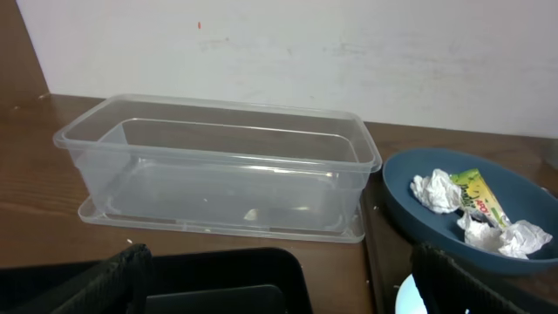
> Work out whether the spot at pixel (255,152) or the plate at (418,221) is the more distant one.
The spot at pixel (255,152)
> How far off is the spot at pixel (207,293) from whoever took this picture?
9.8 inches
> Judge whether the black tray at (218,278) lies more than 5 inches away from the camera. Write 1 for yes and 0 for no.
1
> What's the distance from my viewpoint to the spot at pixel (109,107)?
13.6 inches
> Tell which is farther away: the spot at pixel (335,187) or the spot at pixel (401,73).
The spot at pixel (401,73)
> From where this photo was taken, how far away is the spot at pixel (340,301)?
10.1 inches
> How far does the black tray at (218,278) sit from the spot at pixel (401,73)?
20.0 inches
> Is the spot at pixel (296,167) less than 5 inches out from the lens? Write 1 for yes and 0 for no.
0
